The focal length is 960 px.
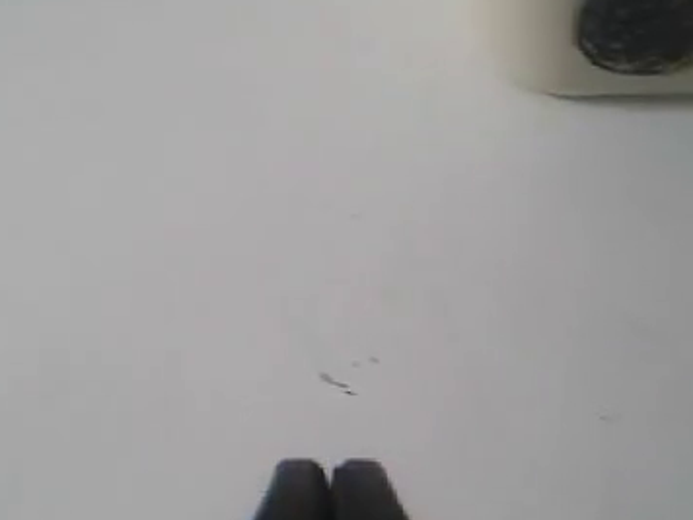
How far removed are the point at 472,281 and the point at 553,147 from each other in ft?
0.259

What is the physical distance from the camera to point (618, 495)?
30.6 cm

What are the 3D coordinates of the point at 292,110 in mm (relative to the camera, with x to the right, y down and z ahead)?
(-24, -67, 427)

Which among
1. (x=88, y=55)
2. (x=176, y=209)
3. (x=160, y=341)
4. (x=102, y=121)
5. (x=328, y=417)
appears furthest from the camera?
(x=88, y=55)

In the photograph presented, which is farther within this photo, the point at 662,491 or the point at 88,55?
the point at 88,55

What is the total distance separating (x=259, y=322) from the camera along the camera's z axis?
355mm

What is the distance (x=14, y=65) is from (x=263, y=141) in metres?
0.137

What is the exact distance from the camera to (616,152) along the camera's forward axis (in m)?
0.399

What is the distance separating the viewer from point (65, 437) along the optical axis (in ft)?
1.079

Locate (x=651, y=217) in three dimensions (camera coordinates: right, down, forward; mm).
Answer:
(118, -17, 377)

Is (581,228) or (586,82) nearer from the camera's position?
(581,228)

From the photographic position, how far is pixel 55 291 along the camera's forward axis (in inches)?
14.58

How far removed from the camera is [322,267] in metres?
0.370

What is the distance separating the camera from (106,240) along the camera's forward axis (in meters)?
0.385

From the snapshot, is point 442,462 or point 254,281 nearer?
point 442,462

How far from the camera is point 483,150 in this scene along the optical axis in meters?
0.404

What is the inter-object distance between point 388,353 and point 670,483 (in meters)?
0.102

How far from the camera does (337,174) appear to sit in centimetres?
40.1

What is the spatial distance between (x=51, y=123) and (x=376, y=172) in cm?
15.1

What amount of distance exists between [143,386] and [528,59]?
20.7cm

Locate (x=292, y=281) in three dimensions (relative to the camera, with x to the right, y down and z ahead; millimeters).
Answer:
(-21, 8, 366)

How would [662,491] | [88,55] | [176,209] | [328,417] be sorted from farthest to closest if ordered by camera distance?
1. [88,55]
2. [176,209]
3. [328,417]
4. [662,491]

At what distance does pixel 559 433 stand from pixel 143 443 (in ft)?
0.462
